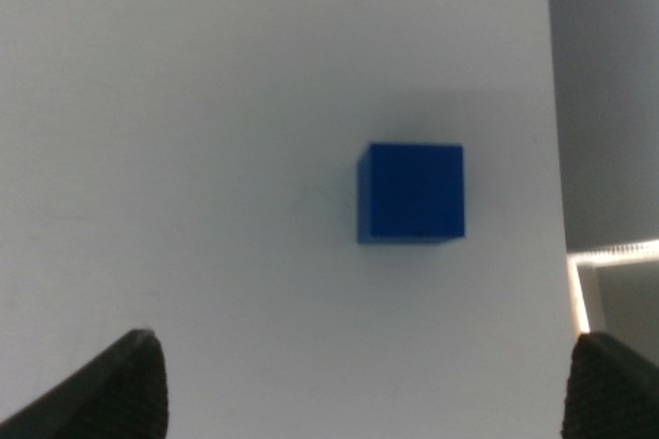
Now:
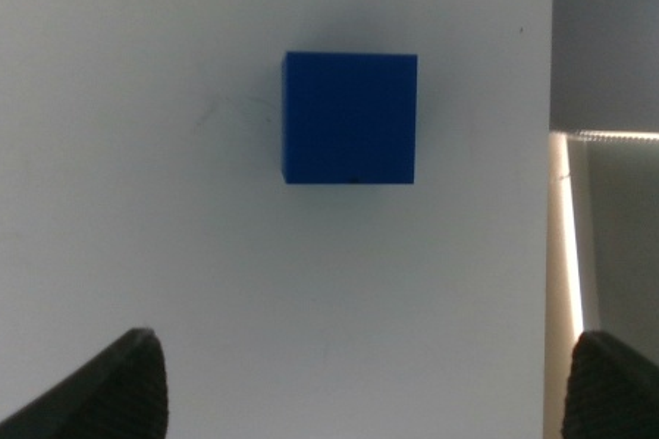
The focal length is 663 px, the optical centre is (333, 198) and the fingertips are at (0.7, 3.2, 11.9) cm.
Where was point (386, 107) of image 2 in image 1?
[443, 180]
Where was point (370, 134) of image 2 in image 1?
[431, 198]
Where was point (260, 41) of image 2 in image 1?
[341, 146]
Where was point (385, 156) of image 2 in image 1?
[442, 215]
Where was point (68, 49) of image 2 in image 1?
[199, 152]
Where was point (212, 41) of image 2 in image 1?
[305, 147]
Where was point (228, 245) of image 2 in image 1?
[313, 300]
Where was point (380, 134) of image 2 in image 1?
[439, 198]
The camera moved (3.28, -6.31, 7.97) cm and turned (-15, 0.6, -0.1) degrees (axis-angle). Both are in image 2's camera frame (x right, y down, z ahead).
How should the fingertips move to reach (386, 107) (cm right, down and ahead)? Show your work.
In image 1: (443, 180)
Lens distortion: small
Corrected for the turn = (443, 180) rotated by (15, -0.6, 0.1) degrees = (441, 1)
Disparity in y = 1 - 107 = -106 px
Pixels from centre = 1 - 198 = -197 px
Depth = (focal length * move down - pixels from centre * move ahead) / disparity = (663 * (-6.31) - (-197) * 7.97) / (-106) = (-4183.53 - (-1570.09)) / (-106) = -2613.44 / (-106) = 24.7 cm
Right of the camera = (x - centre x) * depth / focal length = (386 - 333) * 24.7 / 663 = 2.0 cm
Down from the camera = (y - centre y) * depth / focal length = (107 - 198) * 24.7 / 663 = -3.4 cm
From the fingertips = (right, down, depth) - fingertips = (2.0, -3.4, 24.7) - (0.7, 3.2, 11.9) = (1.3, -6.6, 12.8) cm
If I closed now, would that point be between the fingertips? no
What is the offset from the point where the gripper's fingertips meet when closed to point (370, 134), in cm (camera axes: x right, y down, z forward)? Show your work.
In image 1: (431, 198)
Lens distortion: small
Corrected for the turn = (431, 198) rotated by (15, -0.6, 0.1) degrees = (427, 21)
Disparity in y = 21 - 134 = -113 px
Pixels from centre = 21 - 198 = -177 px
Depth = (focal length * move down - pixels from centre * move ahead) / disparity = (663 * (-6.31) - (-177) * 7.97) / (-113) = (-4183.53 - (-1410.69)) / (-113) = -2772.84 / (-113) = 24.5 cm
Right of the camera = (x - centre x) * depth / focal length = (370 - 333) * 24.5 / 663 = 1.4 cm
Down from the camera = (y - centre y) * depth / focal length = (134 - 198) * 24.5 / 663 = -2.4 cm
From the fingertips = (right, down, depth) - fingertips = (1.4, -2.4, 24.5) - (0.7, 3.2, 11.9) = (0.7, -5.6, 12.6) cm
If I closed now, would that point be between the fingertips? no
